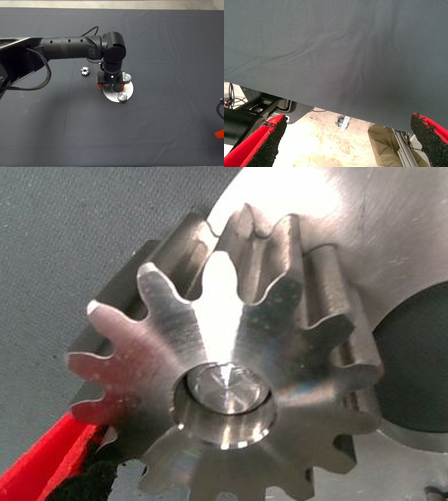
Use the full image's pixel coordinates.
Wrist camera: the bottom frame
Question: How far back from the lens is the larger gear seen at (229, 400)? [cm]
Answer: 7.9 cm

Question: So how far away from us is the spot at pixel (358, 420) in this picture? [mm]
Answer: 71 mm

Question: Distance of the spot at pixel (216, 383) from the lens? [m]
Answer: 0.078 m

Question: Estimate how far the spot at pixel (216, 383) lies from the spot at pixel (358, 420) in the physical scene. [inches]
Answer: 1.0 in

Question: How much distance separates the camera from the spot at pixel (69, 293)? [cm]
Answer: 11.3 cm

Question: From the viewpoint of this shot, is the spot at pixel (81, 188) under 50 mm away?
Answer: no

